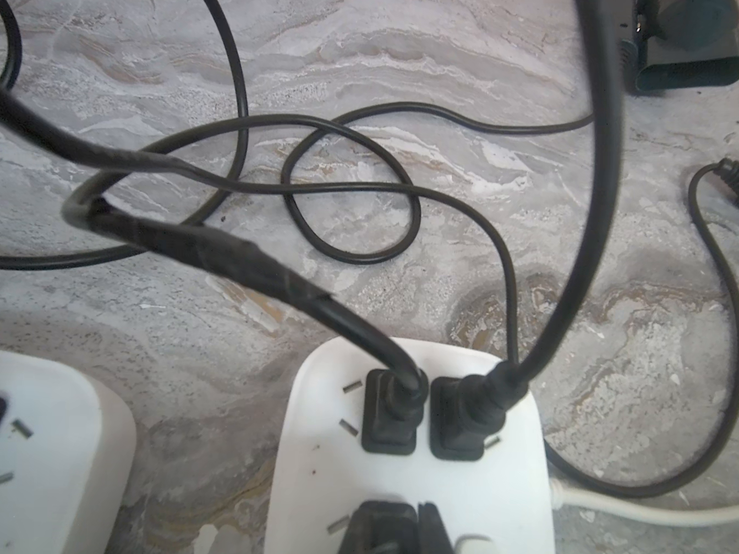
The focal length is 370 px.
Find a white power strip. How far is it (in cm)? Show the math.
Position in the image: (481, 490)
Endpoints: (274, 472), (551, 501)
Size in pixels = √((551 − 274)² + (501 − 472)²) = 279 px
True size ≈ 9.3 cm
Depth = focal length × true size / size in pixels = 370 × 9.3 / 279 = 12.3 cm
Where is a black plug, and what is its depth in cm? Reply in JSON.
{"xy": [384, 538], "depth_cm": 8.9}
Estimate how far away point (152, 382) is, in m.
0.15
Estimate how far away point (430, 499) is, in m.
0.12
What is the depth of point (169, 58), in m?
0.22
